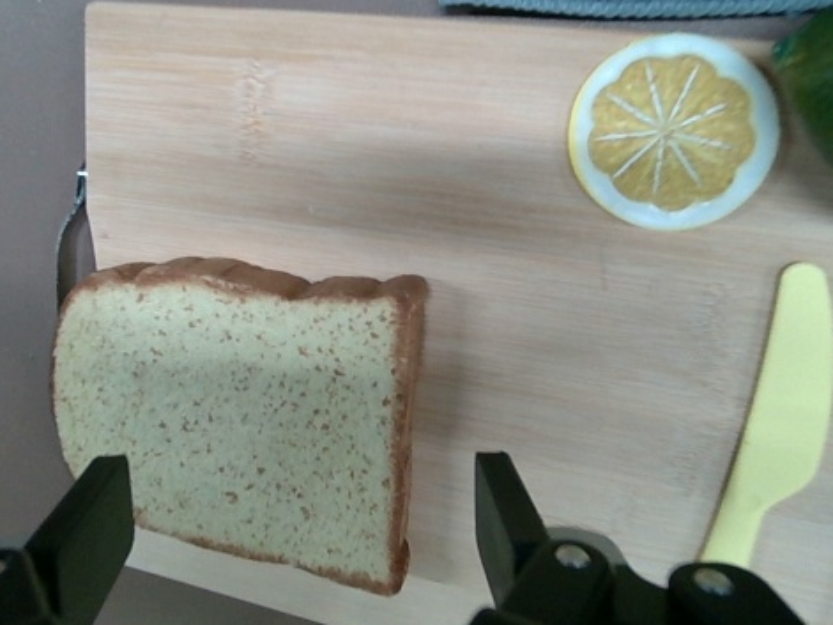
Prompt: 3 cm forward along the gripper axis — would that still leave it short of the slice at pixel <252, 388>?
Response: Yep

Prompt: What's the horizontal offset of the slice at pixel <252, 388> from the tool tip in this view? A rough figure will do. Answer in a sentence.
Response: The left-right offset of the slice at pixel <252, 388> with respect to the end effector is 2 cm left.

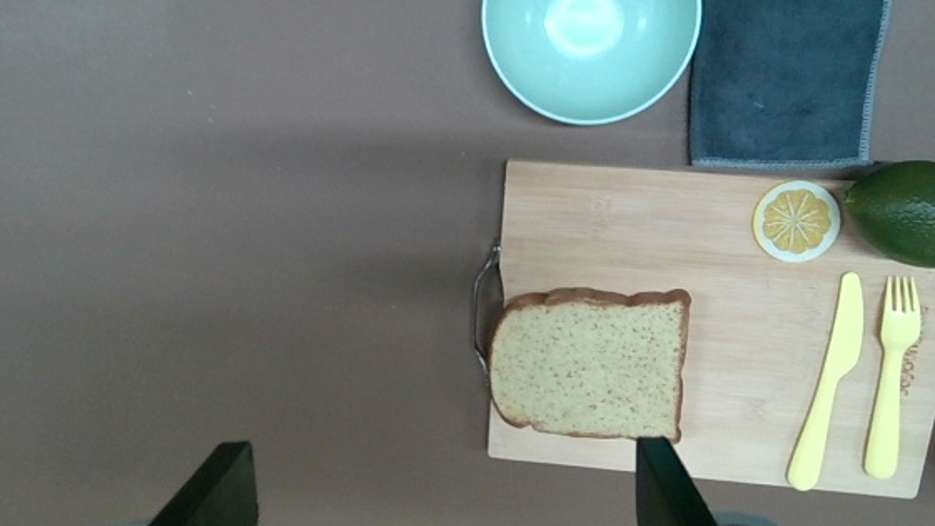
Prompt: 40 cm forward along the gripper axis — would that still leave it short of the slice at pixel <583, 359>?
Response: Nope

Prompt: What's the horizontal offset of the slice at pixel <583, 359> from the tool tip in this view? A rough figure will do. Answer in a sentence.
Response: The left-right offset of the slice at pixel <583, 359> with respect to the end effector is 8 cm right.

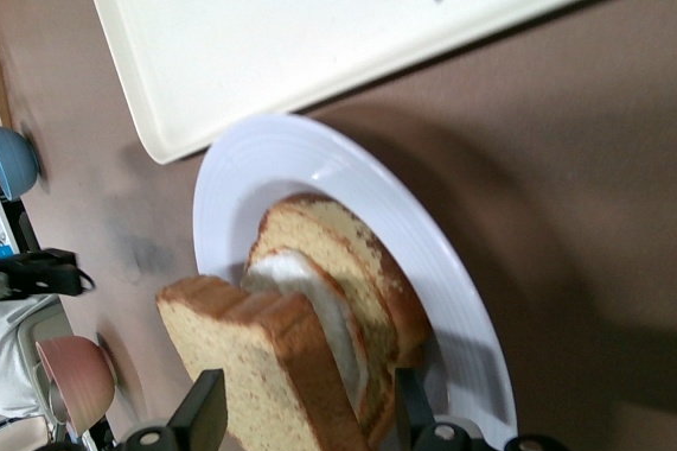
Prompt: 11 cm forward along the gripper axis — would that still leave it short of the plate at pixel <269, 158>?
Response: Nope

Prompt: What's the horizontal offset of the plate at pixel <269, 158> from the tool tip in this view? A rough figure will do. Answer in a sentence.
Response: The left-right offset of the plate at pixel <269, 158> with respect to the end effector is 2 cm left.

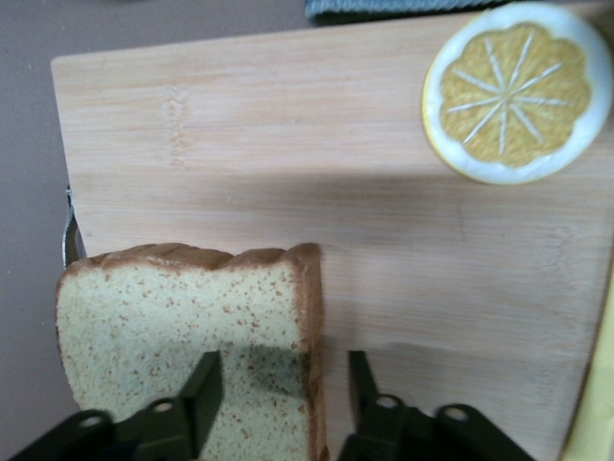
Prompt: What's the horizontal offset of the slice at pixel <141, 309> from the tool tip in this view? A rough figure will do. Answer in a sentence.
Response: The left-right offset of the slice at pixel <141, 309> with respect to the end effector is 7 cm left.

